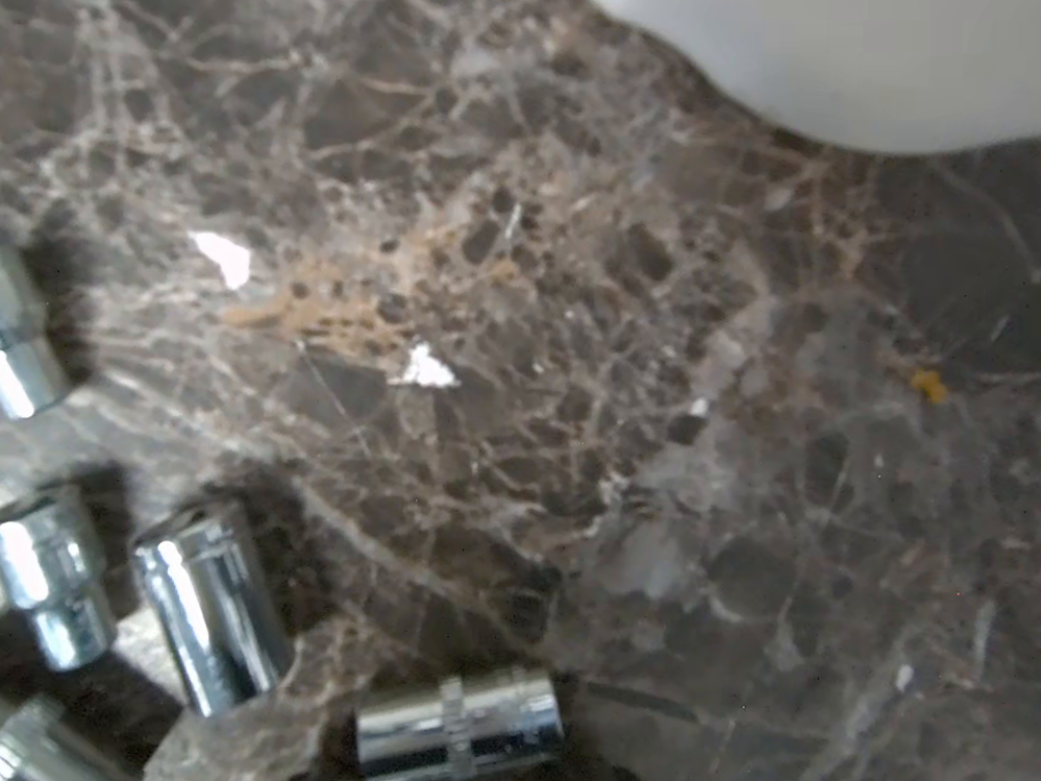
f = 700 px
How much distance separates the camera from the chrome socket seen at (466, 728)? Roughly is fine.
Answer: 4 inches
